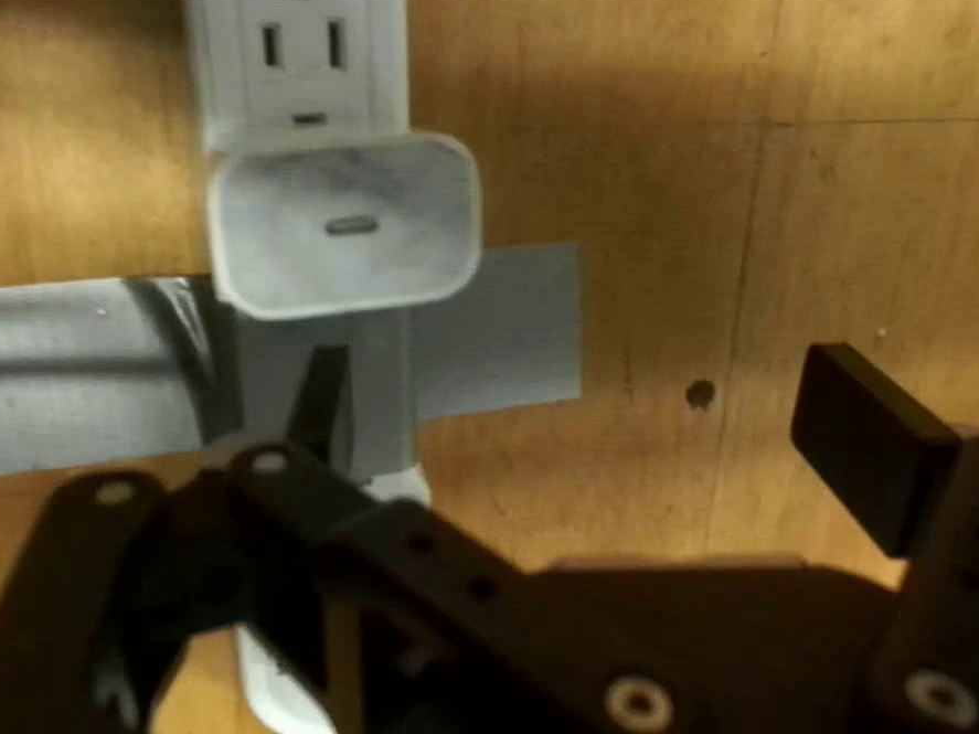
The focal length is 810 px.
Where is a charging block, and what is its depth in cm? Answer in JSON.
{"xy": [349, 254], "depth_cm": 13.8}
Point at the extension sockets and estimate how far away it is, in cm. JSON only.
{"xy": [306, 83], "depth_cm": 16.4}
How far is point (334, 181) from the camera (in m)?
0.134
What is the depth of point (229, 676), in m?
0.234
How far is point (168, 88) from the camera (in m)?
0.183
